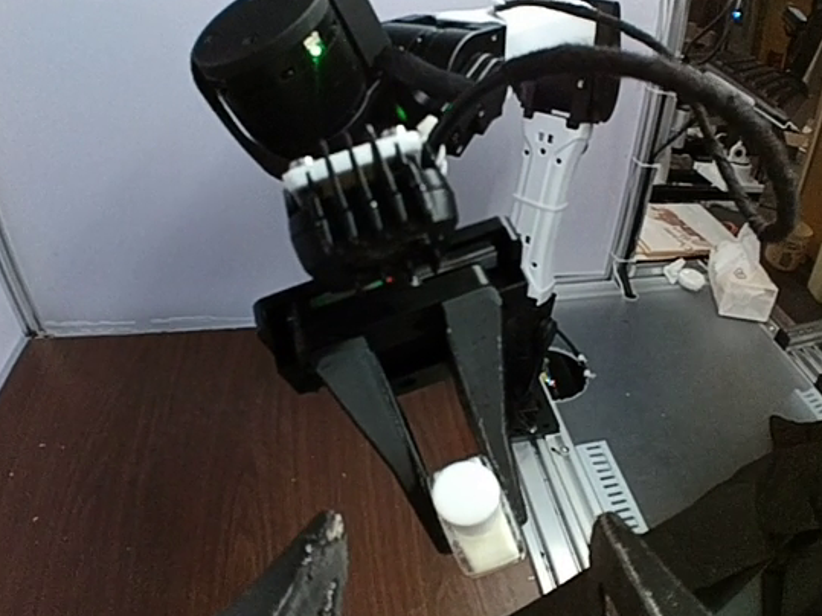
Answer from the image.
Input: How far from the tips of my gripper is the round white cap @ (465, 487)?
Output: 2.0cm
